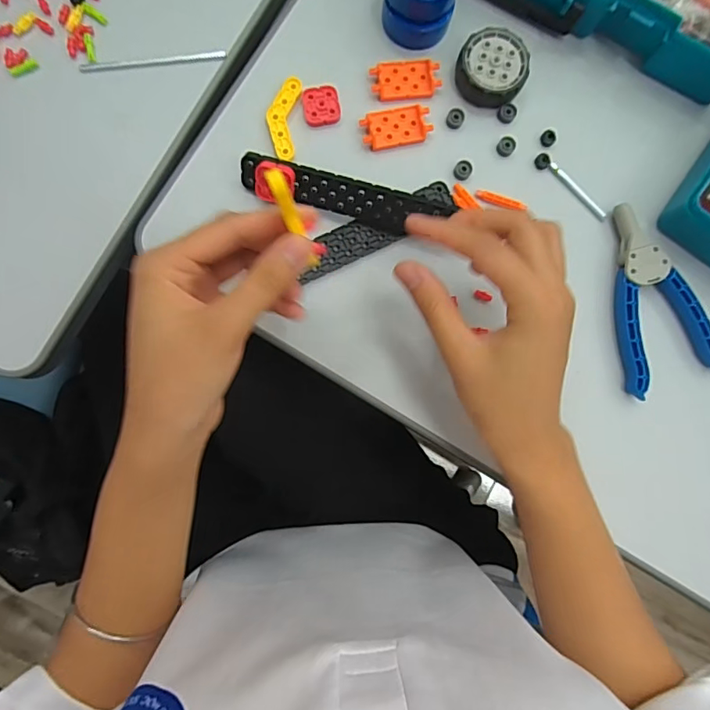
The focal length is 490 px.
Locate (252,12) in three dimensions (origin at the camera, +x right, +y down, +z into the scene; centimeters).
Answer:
(-7.3, -24.5, 35.0)

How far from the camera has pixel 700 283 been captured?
14.31 inches

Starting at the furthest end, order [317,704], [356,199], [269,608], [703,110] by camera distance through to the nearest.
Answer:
[703,110]
[356,199]
[269,608]
[317,704]

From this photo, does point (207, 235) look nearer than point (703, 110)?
Yes

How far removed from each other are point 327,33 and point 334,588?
376mm

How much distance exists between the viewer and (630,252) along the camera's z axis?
0.337 metres

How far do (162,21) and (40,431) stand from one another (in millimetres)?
435

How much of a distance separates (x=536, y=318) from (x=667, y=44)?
0.249 metres

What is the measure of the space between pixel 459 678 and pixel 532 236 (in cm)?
21.2

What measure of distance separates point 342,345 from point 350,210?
0.300 feet

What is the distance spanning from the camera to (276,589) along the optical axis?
0.295m

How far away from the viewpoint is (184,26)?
350 mm

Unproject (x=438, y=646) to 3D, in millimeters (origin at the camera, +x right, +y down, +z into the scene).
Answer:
(38, 133, 223)

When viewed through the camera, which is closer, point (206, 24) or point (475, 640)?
point (475, 640)

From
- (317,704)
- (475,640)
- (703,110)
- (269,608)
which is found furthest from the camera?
(703,110)

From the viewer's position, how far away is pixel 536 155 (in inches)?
13.83

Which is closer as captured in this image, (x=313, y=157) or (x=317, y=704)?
(x=317, y=704)

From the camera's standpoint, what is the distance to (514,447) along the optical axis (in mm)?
262

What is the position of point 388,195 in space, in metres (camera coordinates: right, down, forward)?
(0.022, -0.104, 0.320)

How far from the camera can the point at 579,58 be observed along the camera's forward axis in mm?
359

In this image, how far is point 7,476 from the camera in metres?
0.531

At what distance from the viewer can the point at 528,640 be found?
231 millimetres

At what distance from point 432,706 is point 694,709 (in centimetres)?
19.1
